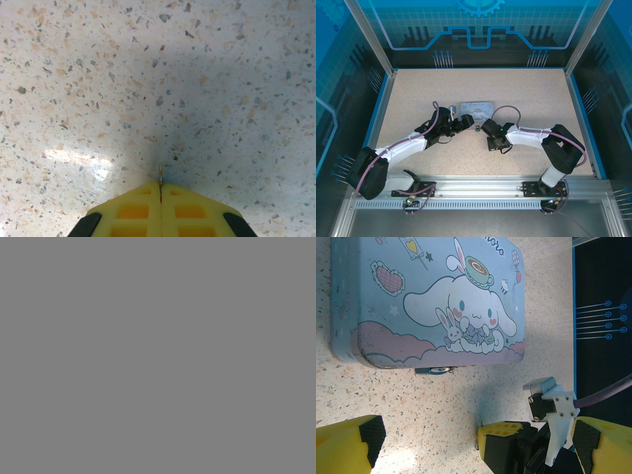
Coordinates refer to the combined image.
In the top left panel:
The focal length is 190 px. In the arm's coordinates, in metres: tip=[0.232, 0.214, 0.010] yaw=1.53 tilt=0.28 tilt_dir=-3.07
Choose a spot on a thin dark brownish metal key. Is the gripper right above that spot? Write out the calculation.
Thin dark brownish metal key: at (160, 173)
Spot straight below the gripper: (161, 190)
Offset right in the image ~ 0.000 m
Offset up in the image ~ 0.009 m
Image right, in the arm's axes = (cos(yaw), sin(yaw)) = (cos(1.53), sin(1.53)) = (0.041, 0.999)
Image up, in the arm's axes = (-sin(yaw), cos(yaw)) = (-0.999, 0.041)
Move = offset right * image right + offset up * image up = 0.000 * (0.041, 0.999) + 0.009 * (-0.999, 0.041) = (-0.009, 0.000) m
Target = tip + move = (0.232, 0.214) + (-0.009, 0.000) = (0.223, 0.214) m
Length of the move = sqrt((-0.009)**2 + 0.000**2) = 0.009 m
Lined up (within 0.02 m)? 0.009 < 0.02, so yes
